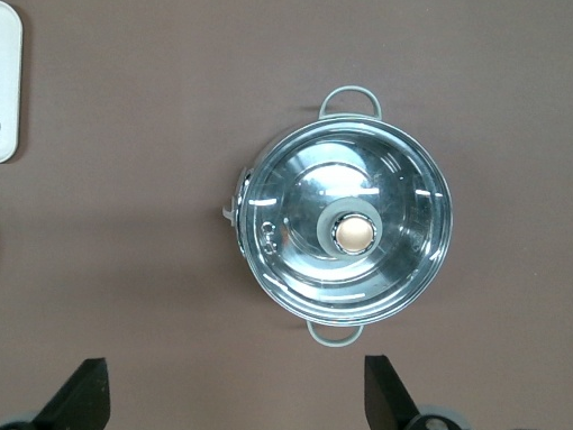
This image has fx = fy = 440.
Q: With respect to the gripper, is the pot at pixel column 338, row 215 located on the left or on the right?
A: Looks like right.
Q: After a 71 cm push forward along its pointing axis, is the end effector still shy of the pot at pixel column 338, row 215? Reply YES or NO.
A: NO
